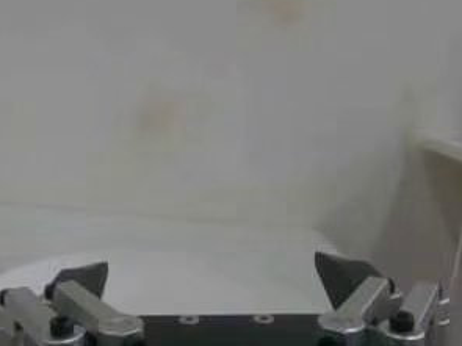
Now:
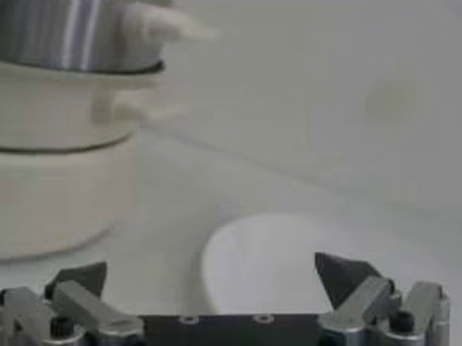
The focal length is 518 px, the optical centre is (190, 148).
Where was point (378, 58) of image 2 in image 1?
[137, 80]
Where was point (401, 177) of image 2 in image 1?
[187, 189]
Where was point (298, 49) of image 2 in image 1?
[58, 84]
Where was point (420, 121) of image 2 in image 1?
[190, 132]
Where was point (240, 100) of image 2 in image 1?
[11, 147]
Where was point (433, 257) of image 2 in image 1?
[216, 261]
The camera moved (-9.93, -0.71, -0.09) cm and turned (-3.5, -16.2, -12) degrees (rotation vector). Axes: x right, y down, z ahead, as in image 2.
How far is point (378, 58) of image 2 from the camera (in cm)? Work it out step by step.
Same point in image 1: (137, 80)
Lens distortion: small
With the camera's turn undone = (137, 80) rotated by (3.5, 16.2, 12) degrees = (303, 52)
Shift in x = 303 - 378 = -75 px
Pixels from centre = 303 - 190 = 113 px
Depth = (focal length × move right - pixels from centre × move ahead) / shift = (518 × (-9.93) - 113 × (-0.09)) / (-75) = (-5143.74 - (-10.17)) / (-75) = -5133.57 / (-75) = 68.4 cm
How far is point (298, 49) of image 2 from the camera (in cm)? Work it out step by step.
Same point in image 1: (58, 84)
Lens distortion: small
With the camera's turn undone = (58, 84) rotated by (3.5, 16.2, 12) degrees = (225, 43)
Shift in x = 225 - 298 = -73 px
Pixels from centre = 225 - 190 = 35 px
Depth = (focal length × move right - pixels from centre × move ahead) / shift = (518 × (-9.93) - 35 × (-0.09)) / (-73) = (-5143.74 - (-3.15)) / (-73) = -5140.59 / (-73) = 70.4 cm
